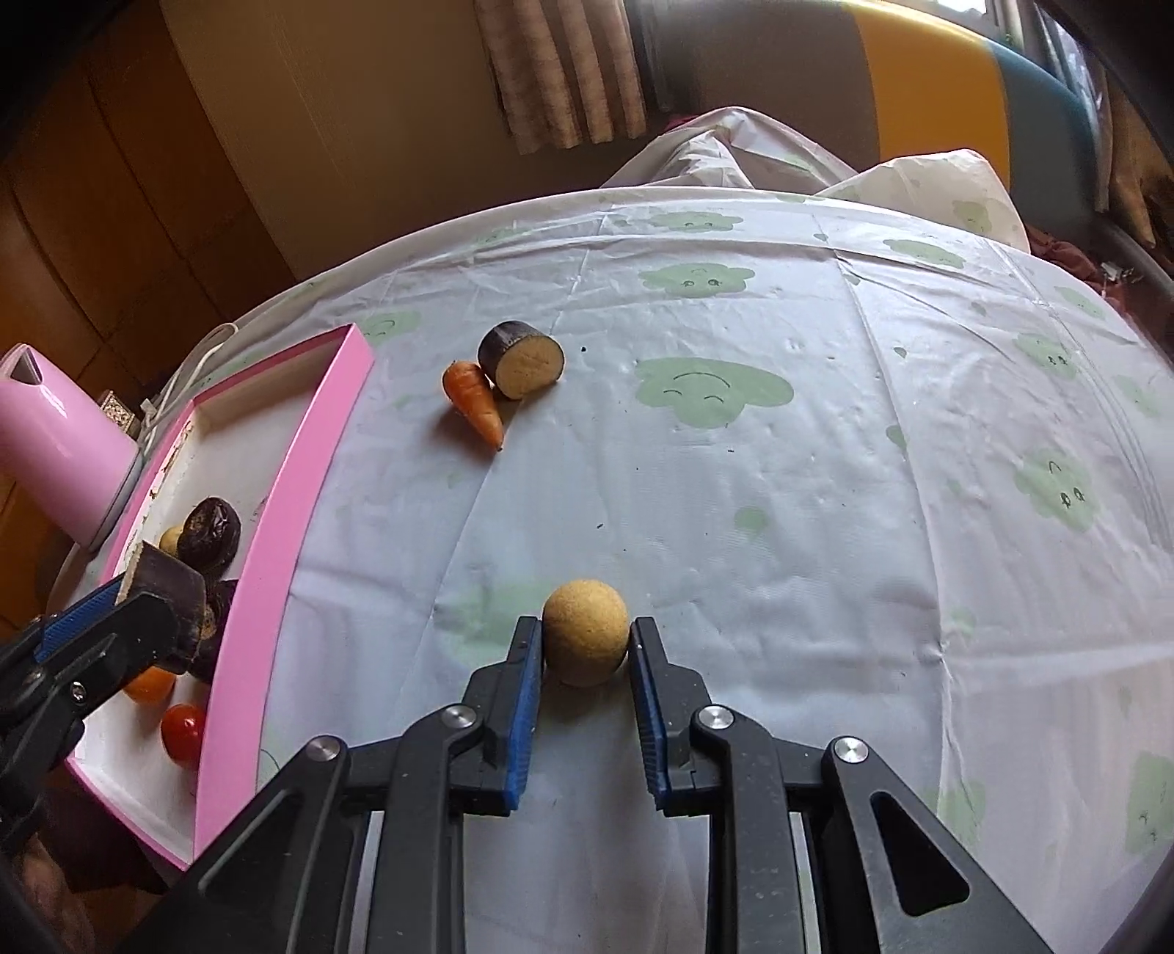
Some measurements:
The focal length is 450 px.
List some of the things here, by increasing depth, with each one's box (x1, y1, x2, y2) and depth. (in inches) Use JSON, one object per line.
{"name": "dark brown dried date", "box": [189, 580, 238, 685], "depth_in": 5.5}
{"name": "dark brown dried date", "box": [176, 497, 241, 578], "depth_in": 6.6}
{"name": "orange carrot", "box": [442, 361, 504, 451], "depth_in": 7.6}

